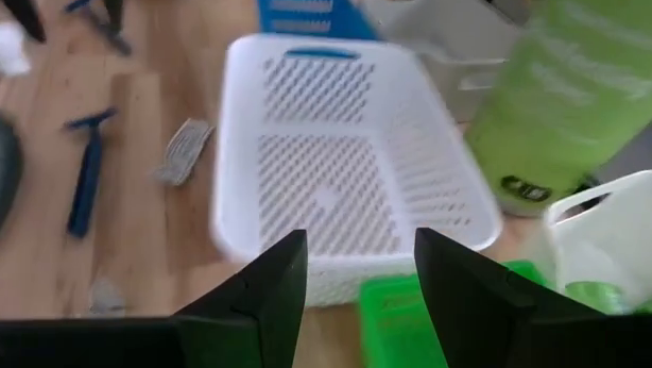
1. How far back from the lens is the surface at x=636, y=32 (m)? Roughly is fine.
Depth: 0.18 meters.
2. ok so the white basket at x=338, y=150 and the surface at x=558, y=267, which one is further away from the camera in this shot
It's the white basket at x=338, y=150.
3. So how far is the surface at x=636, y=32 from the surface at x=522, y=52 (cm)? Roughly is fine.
7 centimeters or so.
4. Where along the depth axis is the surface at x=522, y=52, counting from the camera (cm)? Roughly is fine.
Maybe 24 centimeters.
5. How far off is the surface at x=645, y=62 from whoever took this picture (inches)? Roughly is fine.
It's roughly 7 inches from the lens.
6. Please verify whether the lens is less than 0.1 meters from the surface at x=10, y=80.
No
